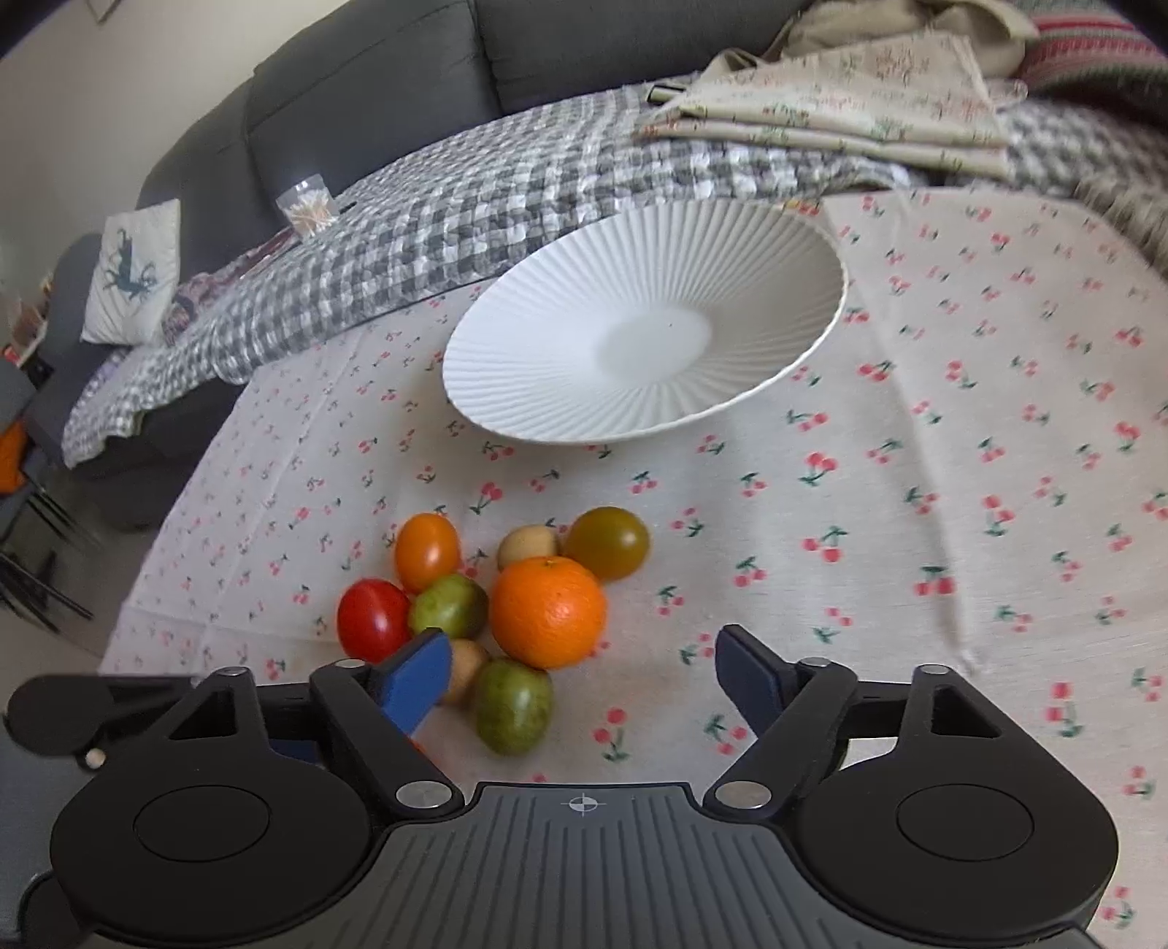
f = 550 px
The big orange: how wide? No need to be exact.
41 millimeters

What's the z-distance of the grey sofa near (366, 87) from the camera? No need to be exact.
728 millimeters

